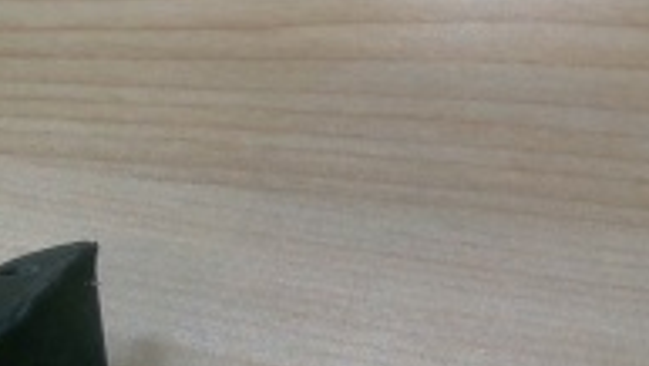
[INFO] straight-line distance the spot at (x=237, y=213) to the spot at (x=620, y=293) (inches): 2
[INFO] the spot at (x=620, y=293) depth estimate (inches): 4
[INFO] greater camera distance (the spot at (x=590, y=162), the spot at (x=38, y=11)): spot at (x=38, y=11)
[INFO] the spot at (x=482, y=270) camera range (inches): 4
[INFO] the spot at (x=237, y=213) depth (from camera) (inches): 5
[INFO] Distance (the spot at (x=590, y=162), the spot at (x=482, y=270)) (inches): 1
